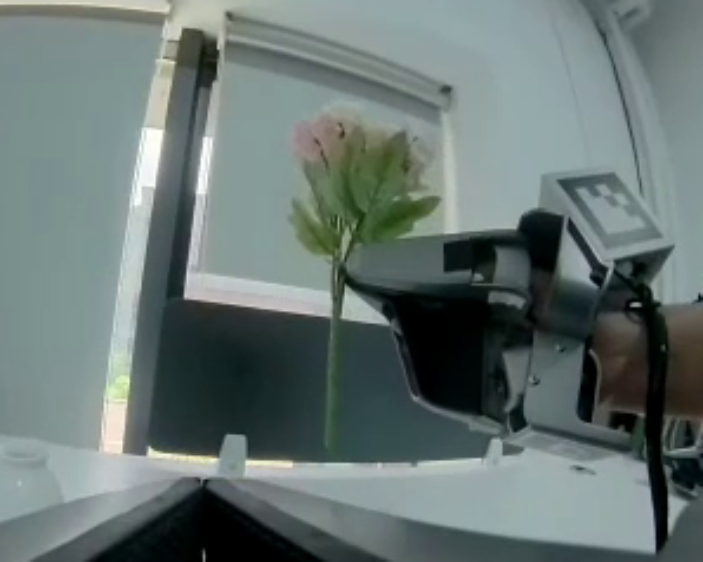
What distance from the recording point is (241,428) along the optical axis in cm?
48.4

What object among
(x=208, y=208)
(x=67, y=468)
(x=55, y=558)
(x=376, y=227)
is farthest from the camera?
(x=208, y=208)

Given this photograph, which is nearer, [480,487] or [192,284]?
[480,487]

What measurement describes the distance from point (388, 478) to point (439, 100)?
3.356 feet

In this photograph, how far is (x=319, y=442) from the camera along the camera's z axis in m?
0.55

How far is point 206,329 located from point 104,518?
1.421ft

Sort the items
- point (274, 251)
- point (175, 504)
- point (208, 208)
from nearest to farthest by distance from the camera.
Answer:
1. point (175, 504)
2. point (208, 208)
3. point (274, 251)

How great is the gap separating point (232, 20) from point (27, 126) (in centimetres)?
57.2

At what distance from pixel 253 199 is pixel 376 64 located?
0.56 m

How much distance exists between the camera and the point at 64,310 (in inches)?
20.03

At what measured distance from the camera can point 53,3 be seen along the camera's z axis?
20.95 inches

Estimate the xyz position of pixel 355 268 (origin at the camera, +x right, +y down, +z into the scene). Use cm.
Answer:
(0.2, -0.8, 22.9)

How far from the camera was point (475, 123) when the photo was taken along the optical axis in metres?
1.04

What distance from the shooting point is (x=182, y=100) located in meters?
0.76

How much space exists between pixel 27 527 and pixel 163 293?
734 mm

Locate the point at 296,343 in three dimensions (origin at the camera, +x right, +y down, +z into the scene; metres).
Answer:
(-0.079, 0.093, 0.531)

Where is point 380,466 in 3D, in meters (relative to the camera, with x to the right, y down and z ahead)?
(0.068, 0.316, 0.604)

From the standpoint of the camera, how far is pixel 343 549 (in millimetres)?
68

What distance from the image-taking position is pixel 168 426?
431mm

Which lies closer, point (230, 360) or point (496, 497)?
point (230, 360)

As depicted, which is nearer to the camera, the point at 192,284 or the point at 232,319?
the point at 232,319

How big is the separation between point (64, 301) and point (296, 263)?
1.662 feet

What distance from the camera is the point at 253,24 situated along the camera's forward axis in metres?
0.81
